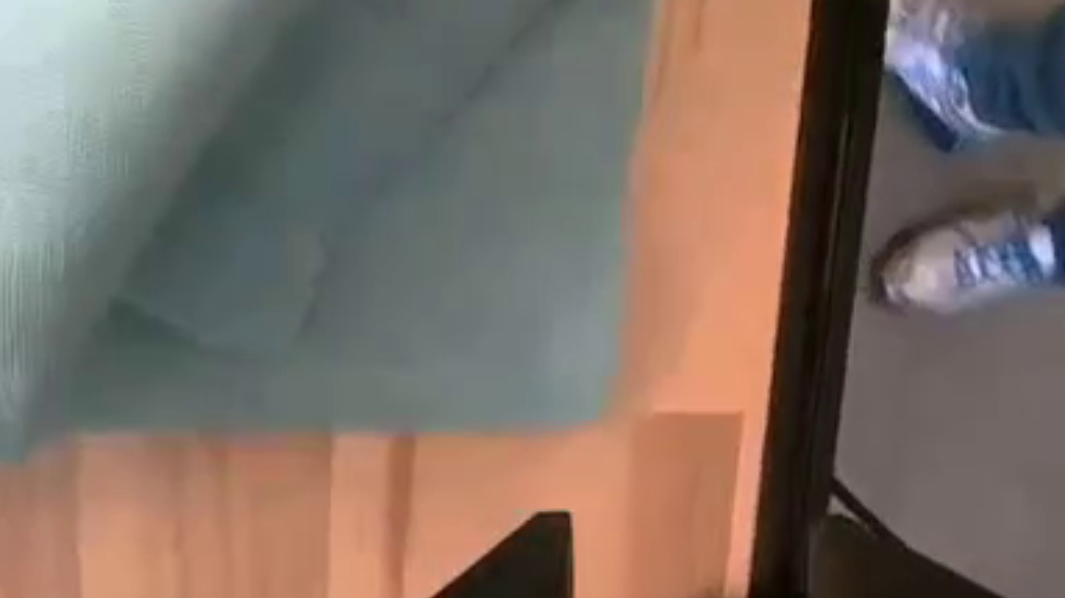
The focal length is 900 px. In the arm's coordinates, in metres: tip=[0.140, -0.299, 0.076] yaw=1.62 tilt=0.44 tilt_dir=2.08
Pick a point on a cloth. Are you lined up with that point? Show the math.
Cloth: pixel (168, 146)
Spot straight below the gripper: (504, 434)
Gap right in the image ≈ -0.057 m
Gap up in the image ≈ 0.052 m
Image right, in the arm's axes = (cos(yaw), sin(yaw)) = (cos(1.62), sin(1.62)) = (-0.049, 0.999)
Image up, in the arm's axes = (-sin(yaw), cos(yaw)) = (-0.999, -0.049)
Move = gap right · image right + gap up · image up = -0.057 · (-0.049, 0.999) + 0.052 · (-0.999, -0.049) = (-0.049, -0.059) m
Goal = tip + move = (0.140, -0.299) + (-0.049, -0.059) = (0.091, -0.358) m
Length of the move = √((-0.049)² + (-0.059)²) = 0.077 m
Lined up (within 0.02 m)? 0.077 ≥ 0.02, so no
